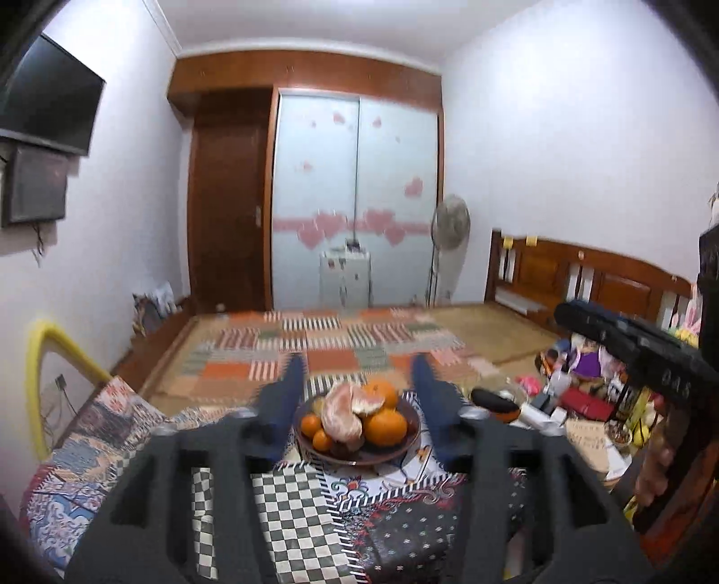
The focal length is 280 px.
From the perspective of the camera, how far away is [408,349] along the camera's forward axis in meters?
1.11

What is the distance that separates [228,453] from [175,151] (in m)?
3.03

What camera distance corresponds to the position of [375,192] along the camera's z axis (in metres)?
2.26

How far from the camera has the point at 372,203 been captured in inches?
89.63

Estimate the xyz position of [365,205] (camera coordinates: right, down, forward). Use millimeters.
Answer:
(39, -710, 2268)

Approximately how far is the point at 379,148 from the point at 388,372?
6.432 ft

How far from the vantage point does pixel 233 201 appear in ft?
8.20

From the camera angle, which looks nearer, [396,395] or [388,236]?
[396,395]

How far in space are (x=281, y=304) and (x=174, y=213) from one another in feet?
4.93

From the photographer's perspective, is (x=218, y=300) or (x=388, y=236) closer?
(x=388, y=236)

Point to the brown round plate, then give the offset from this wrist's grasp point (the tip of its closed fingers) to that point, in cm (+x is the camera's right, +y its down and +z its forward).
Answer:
(406, 444), offset (6.5, 18.2, 20.8)

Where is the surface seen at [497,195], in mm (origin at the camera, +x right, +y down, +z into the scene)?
(969, -662, 1700)

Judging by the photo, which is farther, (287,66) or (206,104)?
(206,104)

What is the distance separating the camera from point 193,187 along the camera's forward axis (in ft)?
7.70

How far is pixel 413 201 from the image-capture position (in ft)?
7.72

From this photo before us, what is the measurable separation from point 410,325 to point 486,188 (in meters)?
1.23

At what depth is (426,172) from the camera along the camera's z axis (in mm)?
2321

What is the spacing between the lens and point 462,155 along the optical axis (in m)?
2.03
